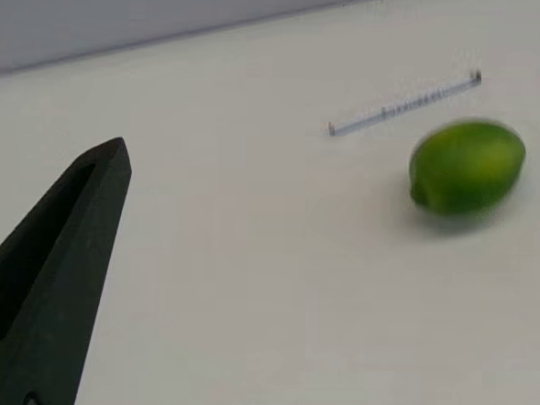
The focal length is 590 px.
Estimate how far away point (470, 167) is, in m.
0.397
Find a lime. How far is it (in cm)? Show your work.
Location: (470, 156)
Endpoints: (409, 171), (521, 163)
Apparent size = √((521 - 409)² + (171 - 163)²) = 112 px
Physical size ≈ 7.6 cm
Distance from the camera = focal length · physical size / apparent size = 590 · 7.6 / 112 = 40.0 cm
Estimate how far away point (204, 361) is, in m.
0.404
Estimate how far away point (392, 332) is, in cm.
40.3
